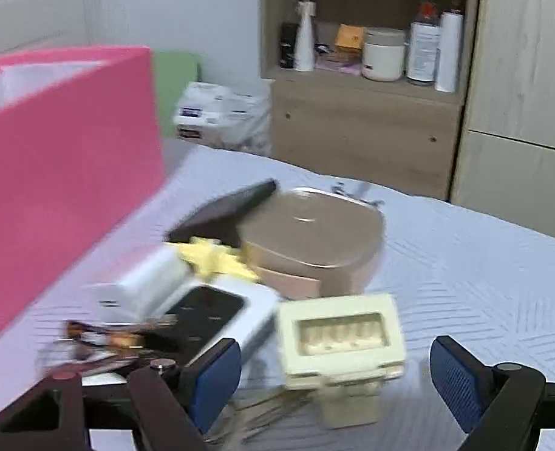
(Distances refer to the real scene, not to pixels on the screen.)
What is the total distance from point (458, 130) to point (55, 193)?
2.858 feet

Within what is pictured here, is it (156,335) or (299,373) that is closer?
(299,373)

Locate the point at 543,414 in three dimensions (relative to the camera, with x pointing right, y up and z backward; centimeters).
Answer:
(5.3, -3.8, -7.4)

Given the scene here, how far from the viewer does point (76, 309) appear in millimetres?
234

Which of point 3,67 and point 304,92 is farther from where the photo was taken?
point 304,92

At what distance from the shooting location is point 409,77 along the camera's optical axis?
3.229ft

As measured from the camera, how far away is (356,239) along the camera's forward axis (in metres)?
0.240

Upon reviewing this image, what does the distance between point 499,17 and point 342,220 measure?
73.8 centimetres

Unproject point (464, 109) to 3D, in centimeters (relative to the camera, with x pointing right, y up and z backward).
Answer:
(39.9, 25.6, -90.3)

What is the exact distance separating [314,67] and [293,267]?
957 mm

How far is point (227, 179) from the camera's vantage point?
14.15 inches

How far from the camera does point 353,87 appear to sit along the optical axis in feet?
3.244

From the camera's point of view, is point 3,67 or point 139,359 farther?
point 3,67

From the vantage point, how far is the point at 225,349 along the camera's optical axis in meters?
0.117

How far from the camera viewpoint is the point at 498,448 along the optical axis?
5.7 cm

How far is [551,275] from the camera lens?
251 mm

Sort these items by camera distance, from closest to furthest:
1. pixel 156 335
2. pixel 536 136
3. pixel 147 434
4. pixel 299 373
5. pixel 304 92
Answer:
pixel 147 434, pixel 299 373, pixel 156 335, pixel 536 136, pixel 304 92

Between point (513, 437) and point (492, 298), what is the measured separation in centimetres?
19.3

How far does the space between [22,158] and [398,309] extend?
0.217 metres

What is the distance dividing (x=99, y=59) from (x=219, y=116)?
983mm

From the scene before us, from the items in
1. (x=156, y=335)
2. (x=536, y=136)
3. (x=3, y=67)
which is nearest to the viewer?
(x=156, y=335)

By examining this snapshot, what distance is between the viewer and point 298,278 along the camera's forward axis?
22.9 centimetres

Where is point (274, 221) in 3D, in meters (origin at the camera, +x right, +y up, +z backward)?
(-0.002, 0.002, -0.256)
